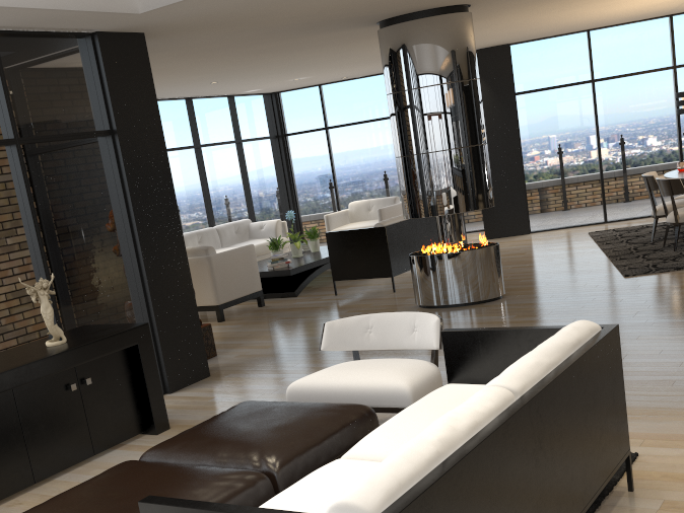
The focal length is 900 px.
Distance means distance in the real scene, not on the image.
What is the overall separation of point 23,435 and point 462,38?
532 cm

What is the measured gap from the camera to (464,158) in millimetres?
8447

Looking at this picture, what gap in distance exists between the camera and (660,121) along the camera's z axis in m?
13.0

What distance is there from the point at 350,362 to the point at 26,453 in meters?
1.95

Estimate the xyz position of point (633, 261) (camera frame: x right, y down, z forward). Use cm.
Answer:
(309, 5, 957)

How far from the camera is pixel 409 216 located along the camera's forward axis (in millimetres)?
8734

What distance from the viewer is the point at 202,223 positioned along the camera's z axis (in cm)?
1346

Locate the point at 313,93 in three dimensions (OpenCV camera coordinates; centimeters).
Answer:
(-48, -265, 1503)

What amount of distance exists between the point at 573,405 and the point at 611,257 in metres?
7.19

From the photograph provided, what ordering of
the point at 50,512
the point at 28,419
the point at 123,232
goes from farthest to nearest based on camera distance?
the point at 123,232
the point at 28,419
the point at 50,512

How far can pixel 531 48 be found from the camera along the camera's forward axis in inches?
519

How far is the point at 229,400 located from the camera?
6.43 meters

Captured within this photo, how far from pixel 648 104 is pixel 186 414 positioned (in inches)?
364

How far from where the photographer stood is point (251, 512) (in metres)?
2.30

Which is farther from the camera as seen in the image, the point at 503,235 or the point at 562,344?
the point at 503,235

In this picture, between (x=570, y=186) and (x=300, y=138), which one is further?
(x=300, y=138)

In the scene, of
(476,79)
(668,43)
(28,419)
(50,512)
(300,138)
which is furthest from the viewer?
(300,138)

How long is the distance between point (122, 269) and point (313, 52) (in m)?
4.37

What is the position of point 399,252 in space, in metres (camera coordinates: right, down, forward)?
(0.65, -0.03, 10.21)

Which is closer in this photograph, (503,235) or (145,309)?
(145,309)

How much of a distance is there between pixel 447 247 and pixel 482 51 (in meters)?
5.41

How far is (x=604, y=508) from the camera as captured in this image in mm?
3703

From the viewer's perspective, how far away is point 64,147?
21.0 ft
